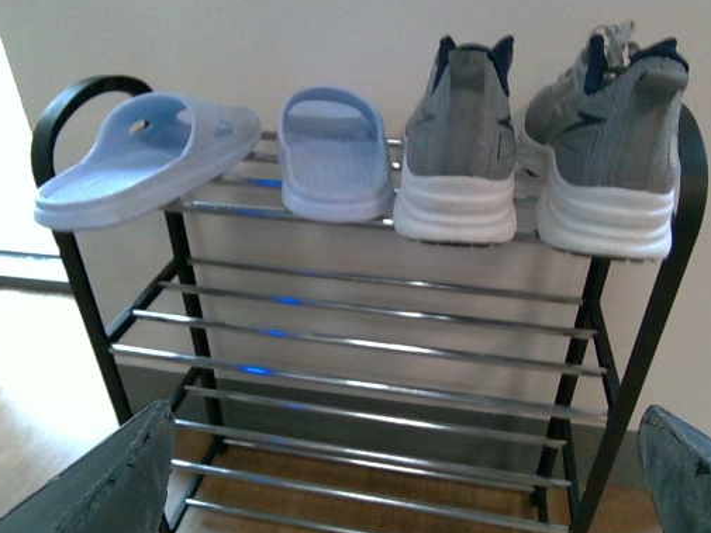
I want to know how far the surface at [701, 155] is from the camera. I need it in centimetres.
31.4 cm

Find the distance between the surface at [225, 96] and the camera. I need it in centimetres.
53.1 cm

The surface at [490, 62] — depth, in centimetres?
32.1 cm

